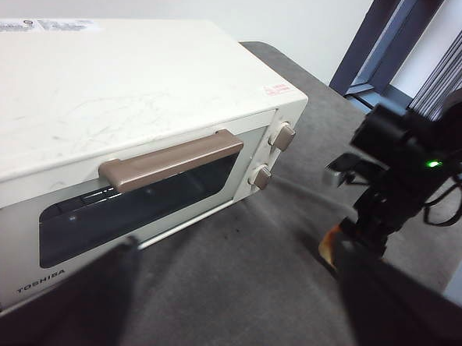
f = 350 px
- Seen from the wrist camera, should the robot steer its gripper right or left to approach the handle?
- left
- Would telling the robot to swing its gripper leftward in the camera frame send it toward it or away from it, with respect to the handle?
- toward it
